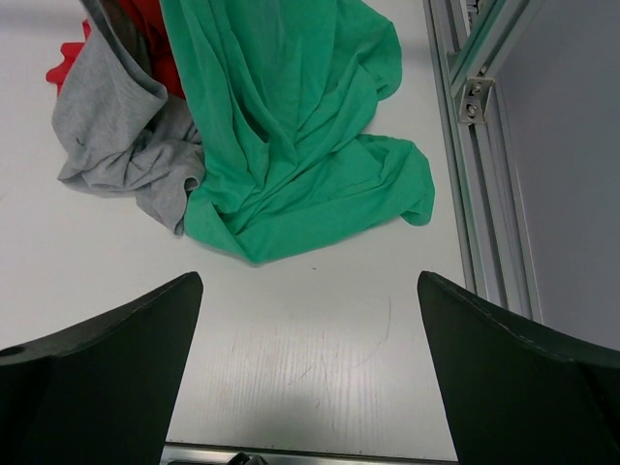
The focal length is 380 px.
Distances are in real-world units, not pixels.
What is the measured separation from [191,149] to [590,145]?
0.434 m

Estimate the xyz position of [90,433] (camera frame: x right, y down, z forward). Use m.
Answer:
(-0.046, 0.041, 0.078)

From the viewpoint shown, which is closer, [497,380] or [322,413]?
[497,380]

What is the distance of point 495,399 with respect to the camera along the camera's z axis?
8.8 centimetres

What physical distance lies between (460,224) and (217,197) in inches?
11.29

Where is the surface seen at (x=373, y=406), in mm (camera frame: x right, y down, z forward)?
(63, 170, 378)

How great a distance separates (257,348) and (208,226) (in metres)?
0.138

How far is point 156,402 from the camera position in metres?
0.109

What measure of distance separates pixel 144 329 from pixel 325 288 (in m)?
0.328

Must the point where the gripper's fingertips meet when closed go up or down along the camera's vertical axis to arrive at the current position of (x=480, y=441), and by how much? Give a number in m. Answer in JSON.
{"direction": "down", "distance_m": 0.035}

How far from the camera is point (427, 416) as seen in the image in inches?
14.83

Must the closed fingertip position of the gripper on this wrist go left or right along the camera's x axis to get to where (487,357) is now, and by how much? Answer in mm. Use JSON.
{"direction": "right", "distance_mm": 45}

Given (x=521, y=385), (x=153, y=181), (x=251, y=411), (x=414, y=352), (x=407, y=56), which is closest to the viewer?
(x=521, y=385)

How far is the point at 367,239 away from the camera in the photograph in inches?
17.59

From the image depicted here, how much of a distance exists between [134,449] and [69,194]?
0.444 m

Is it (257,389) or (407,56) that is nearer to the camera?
(257,389)

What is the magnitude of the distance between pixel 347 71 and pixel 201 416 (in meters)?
0.444

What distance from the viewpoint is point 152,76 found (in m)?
0.440

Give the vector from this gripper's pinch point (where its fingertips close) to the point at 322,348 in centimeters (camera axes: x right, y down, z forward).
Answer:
(1.3, 9.9, 24.8)

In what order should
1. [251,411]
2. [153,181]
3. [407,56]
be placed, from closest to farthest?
1. [251,411]
2. [153,181]
3. [407,56]

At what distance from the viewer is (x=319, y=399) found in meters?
0.378

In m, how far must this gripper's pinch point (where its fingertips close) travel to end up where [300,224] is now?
0.284

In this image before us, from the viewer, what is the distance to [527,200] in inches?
18.54

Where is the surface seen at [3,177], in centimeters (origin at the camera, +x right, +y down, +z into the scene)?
(-37.4, -7.3, 45.5)

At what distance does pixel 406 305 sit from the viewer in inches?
16.50

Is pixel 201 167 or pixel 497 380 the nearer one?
pixel 497 380

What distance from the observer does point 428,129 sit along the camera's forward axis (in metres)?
0.513
